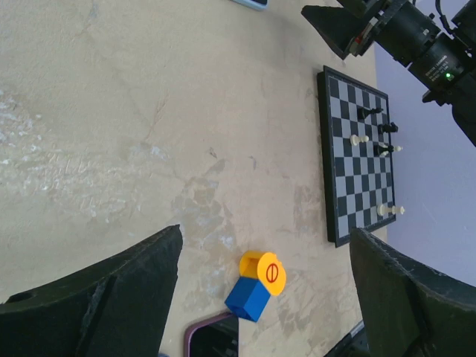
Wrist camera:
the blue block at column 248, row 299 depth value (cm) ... 36.4
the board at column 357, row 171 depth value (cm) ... 63.3
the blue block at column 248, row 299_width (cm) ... 4.3
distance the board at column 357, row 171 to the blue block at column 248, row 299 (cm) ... 36.2
